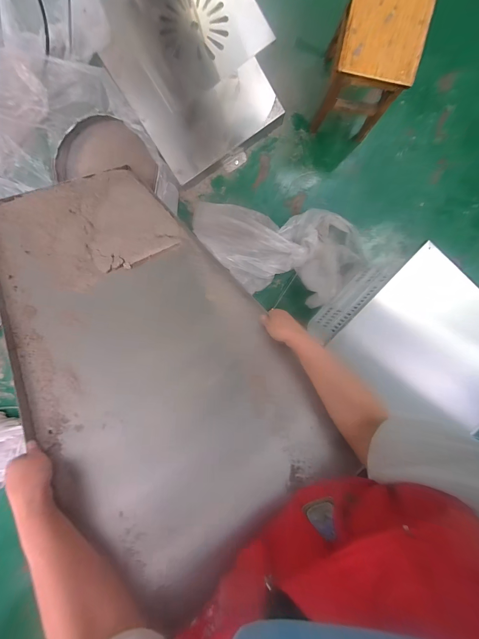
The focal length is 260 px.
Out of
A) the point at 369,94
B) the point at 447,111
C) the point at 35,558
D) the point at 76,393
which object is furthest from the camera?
the point at 369,94

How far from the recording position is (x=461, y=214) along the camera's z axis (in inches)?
46.63

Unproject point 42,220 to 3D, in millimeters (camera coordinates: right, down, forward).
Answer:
(-614, -308, 826)

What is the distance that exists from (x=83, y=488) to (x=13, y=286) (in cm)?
55.5

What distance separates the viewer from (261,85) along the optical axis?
3.210 feet

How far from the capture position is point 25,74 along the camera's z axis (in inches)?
38.79

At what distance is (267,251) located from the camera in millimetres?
1117

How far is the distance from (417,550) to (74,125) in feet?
4.757

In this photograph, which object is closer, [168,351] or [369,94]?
[168,351]

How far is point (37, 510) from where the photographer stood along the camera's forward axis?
35.5cm

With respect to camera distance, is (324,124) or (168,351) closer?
(168,351)

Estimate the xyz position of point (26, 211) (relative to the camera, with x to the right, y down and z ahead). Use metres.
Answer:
(-0.689, -0.351, 0.856)

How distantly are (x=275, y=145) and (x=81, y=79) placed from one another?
2.535 feet

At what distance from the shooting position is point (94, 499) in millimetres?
425

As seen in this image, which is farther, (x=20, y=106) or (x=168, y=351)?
(x=20, y=106)

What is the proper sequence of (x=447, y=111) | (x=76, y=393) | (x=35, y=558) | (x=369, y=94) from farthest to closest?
(x=369, y=94) → (x=447, y=111) → (x=76, y=393) → (x=35, y=558)

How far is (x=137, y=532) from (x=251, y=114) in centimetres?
129.6

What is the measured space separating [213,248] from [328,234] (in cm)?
48.6

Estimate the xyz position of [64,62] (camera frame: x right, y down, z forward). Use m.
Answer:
(-0.664, -0.978, 1.006)

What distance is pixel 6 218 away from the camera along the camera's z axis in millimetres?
846

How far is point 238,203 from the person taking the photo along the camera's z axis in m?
1.157

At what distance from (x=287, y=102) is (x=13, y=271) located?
4.095 ft

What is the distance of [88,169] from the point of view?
1069mm
